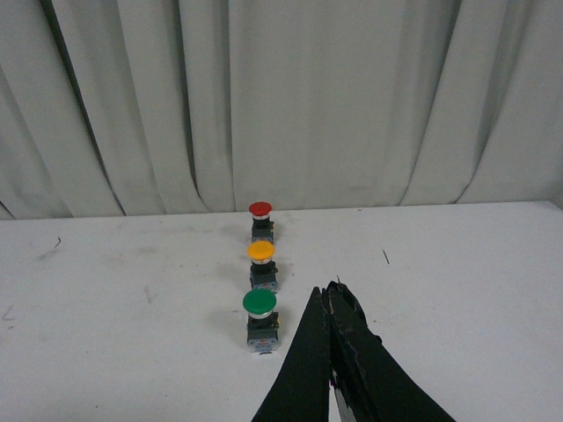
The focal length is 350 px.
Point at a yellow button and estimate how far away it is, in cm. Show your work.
Position in the image: (260, 251)
Edges: (247, 251), (274, 251)
Size in the image = 274 - 247 = 27 px
True size ≈ 3.6 cm
Depth = focal length * true size / size in the image = 350 * 3.6 / 27 = 46.7 cm
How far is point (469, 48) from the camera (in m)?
0.519
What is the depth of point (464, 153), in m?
0.626
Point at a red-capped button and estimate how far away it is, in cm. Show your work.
Position in the image: (259, 208)
Edges: (249, 210), (271, 207)
Size in the image = sqrt((271 - 249)^2 + (210 - 207)^2) = 22 px
True size ≈ 3.6 cm
Depth = focal length * true size / size in the image = 350 * 3.6 / 22 = 57.3 cm
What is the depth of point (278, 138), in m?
0.606
